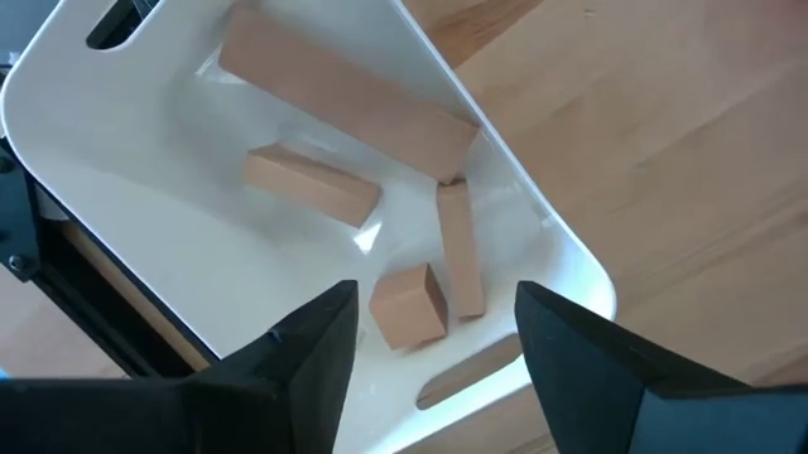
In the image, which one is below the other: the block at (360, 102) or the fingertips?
The fingertips appear below the block at (360, 102) in the image.
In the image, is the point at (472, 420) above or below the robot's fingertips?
The point at (472, 420) appears below the robot's fingertips in the image.
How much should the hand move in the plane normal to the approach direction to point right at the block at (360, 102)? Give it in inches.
The alignment correction needed for the block at (360, 102) in the gripper frame is 1.3 inches left and 1.8 inches up.
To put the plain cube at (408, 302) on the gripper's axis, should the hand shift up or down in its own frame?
For pointing at the plain cube at (408, 302), the required vertical shift in the gripper frame is down.
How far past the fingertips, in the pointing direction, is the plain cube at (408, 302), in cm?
8.0 centimeters ahead.
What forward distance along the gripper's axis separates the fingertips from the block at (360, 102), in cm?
10.7 centimeters along the approach axis.
